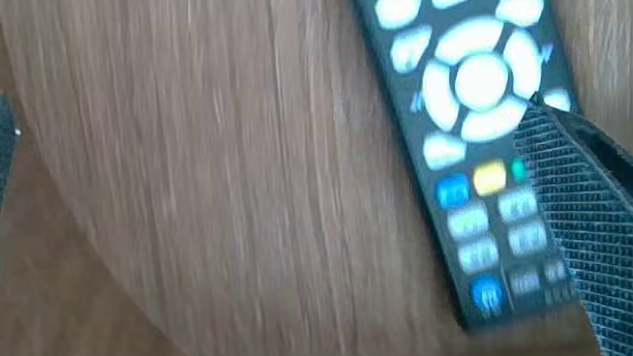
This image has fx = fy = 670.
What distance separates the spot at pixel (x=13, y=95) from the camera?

Estimated at 7.3 inches.

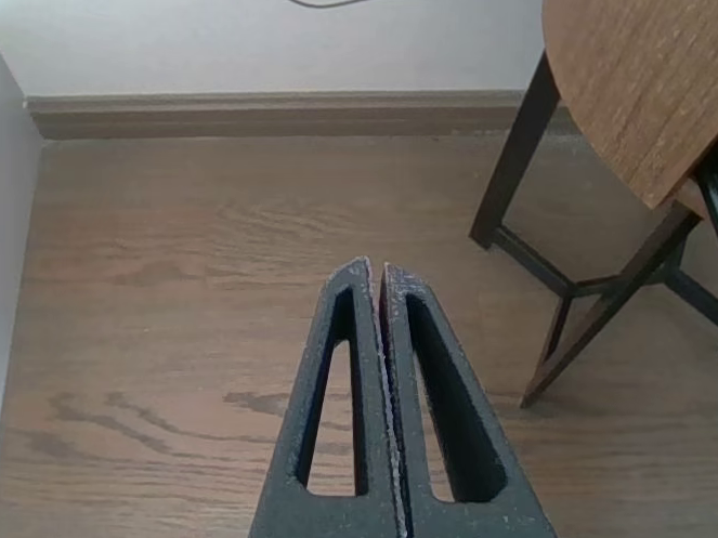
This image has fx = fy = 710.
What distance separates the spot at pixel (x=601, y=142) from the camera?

Estimated at 17.6 inches.

